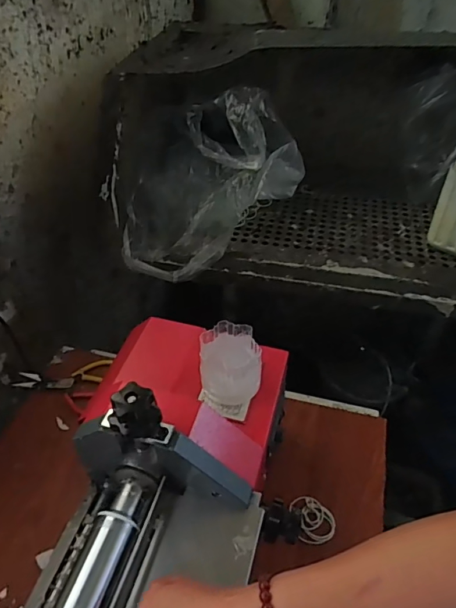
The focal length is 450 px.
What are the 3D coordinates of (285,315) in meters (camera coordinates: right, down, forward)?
(0.192, 0.038, 1.501)

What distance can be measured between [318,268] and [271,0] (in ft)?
3.778

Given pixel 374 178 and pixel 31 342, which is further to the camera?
pixel 374 178

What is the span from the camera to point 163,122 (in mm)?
970

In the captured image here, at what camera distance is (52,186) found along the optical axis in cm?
94.8

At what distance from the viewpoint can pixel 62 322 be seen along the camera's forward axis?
42.45 inches

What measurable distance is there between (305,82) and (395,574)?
108.2cm

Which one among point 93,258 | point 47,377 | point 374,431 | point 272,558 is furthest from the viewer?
point 93,258

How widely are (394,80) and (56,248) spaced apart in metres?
0.835

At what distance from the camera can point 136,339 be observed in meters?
0.629

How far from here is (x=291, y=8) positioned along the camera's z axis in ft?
5.085

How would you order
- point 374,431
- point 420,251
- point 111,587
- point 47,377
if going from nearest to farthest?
point 111,587
point 374,431
point 47,377
point 420,251

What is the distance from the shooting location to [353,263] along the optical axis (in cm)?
90.6

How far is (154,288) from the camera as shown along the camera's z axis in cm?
153.0

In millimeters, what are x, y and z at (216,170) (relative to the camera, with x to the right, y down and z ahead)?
(-24, -278, 939)

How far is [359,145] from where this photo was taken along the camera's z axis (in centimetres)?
110.1

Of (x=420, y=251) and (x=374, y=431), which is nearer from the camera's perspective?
(x=374, y=431)

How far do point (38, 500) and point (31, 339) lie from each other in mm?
393

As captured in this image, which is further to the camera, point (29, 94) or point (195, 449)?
point (29, 94)

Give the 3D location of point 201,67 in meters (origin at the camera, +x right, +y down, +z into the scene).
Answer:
(-0.051, -0.458, 0.874)

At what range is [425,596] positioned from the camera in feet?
0.990

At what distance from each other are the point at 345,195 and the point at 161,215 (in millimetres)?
461

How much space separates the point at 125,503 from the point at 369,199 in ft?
3.006
